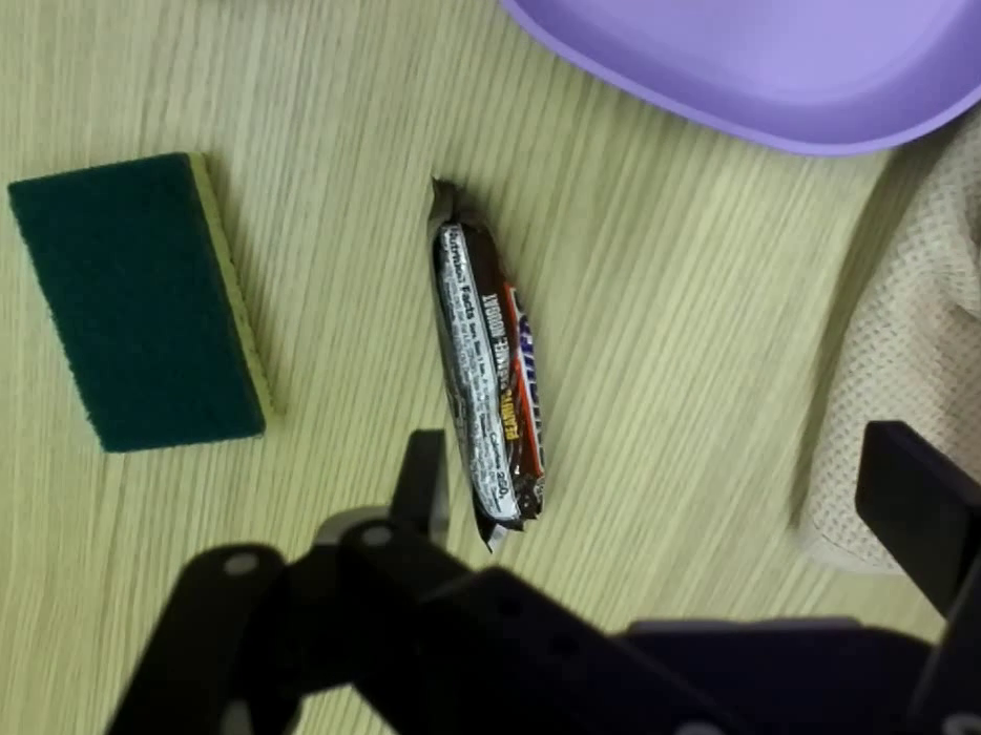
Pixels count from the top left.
Operator: If something is placed just left of the brown-wrapped candy bar in the picture, is it on the side of the brown-wrapped candy bar that faces the dark green sponge?
Robot: Yes
Operator: Looking at this photo, which side of the dark green sponge holds the brown-wrapped candy bar, right or left?
Robot: Right
